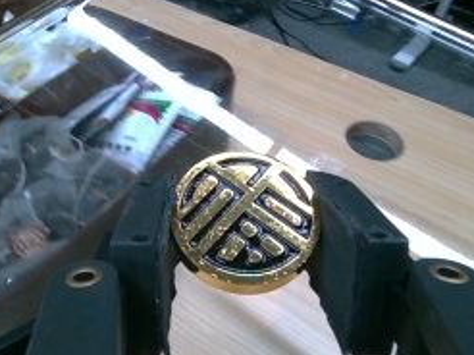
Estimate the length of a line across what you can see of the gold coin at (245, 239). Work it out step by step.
Real size: about 3.2 cm
Endpoints: (245, 153), (245, 292)
Size in pixels = 292 - 153 = 139 px
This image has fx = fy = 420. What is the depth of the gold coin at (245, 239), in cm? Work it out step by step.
Depth = focal length * real size / size in pixels = 420 * 3.2 / 139 = 9.7 cm
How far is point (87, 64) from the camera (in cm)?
34.6
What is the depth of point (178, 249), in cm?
8.9
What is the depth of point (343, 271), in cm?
7.7
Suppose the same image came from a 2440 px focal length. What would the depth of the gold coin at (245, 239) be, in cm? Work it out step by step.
Depth = focal length * real size / size in pixels = 2440 * 3.2 / 139 = 56.2 cm
